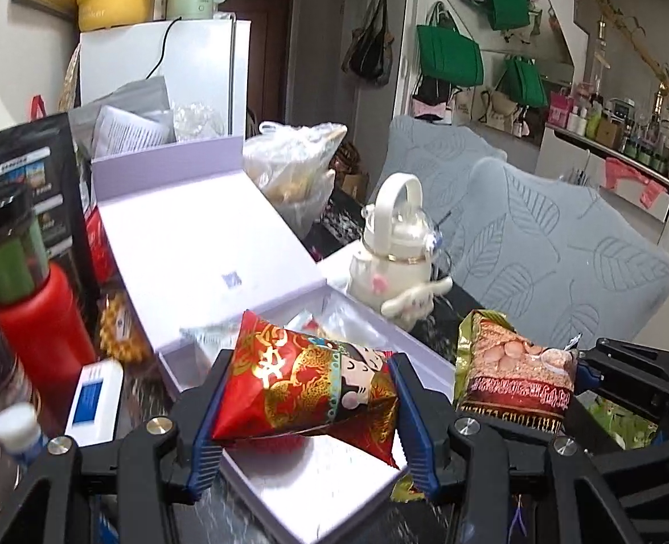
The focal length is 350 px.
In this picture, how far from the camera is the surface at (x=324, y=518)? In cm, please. 23.5 centimetres
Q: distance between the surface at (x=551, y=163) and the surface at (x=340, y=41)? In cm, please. 208.2 centimetres
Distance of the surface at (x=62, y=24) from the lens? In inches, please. 22.9 inches
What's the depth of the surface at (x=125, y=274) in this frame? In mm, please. 323 millimetres
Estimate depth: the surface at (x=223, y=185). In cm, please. 46.1 centimetres
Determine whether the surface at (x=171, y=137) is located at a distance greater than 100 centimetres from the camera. no
